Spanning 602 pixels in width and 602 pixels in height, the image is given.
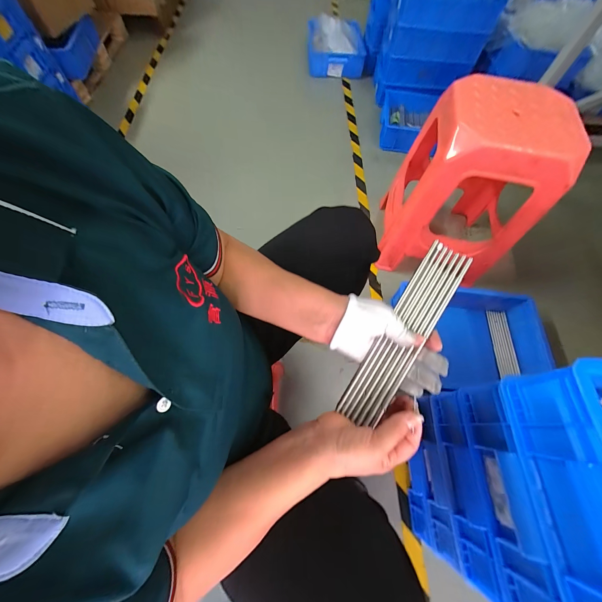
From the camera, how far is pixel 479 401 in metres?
0.415

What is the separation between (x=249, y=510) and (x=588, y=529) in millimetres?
344

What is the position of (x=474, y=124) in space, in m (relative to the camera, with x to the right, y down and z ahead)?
(0.390, -0.396, 0.576)

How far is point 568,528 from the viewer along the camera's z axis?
0.276m

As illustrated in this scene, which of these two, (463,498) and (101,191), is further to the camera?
(463,498)

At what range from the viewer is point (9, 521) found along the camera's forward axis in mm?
106

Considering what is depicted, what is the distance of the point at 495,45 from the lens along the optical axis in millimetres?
1130

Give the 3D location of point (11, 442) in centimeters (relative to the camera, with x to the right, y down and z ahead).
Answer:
(-13.6, 6.6, 12.0)

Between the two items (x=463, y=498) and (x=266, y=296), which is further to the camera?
(x=463, y=498)

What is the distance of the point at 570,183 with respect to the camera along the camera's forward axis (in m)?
0.554

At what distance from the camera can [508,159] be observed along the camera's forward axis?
53.7 cm

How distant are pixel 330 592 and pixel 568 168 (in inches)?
32.39

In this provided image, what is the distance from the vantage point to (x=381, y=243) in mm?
894

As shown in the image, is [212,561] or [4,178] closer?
[4,178]

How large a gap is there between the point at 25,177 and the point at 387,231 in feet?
2.832

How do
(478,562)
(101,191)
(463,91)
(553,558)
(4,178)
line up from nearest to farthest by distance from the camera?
(4,178) < (101,191) < (553,558) < (478,562) < (463,91)

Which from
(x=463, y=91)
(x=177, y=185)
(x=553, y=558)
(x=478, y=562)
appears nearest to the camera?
(x=177, y=185)

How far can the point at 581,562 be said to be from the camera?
0.861 ft

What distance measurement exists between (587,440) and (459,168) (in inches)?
21.57

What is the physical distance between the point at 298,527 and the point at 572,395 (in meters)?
0.363

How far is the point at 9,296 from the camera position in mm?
114

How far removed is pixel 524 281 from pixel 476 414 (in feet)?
2.523

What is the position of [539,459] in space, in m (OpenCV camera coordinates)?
(0.288, 0.192, 0.309)
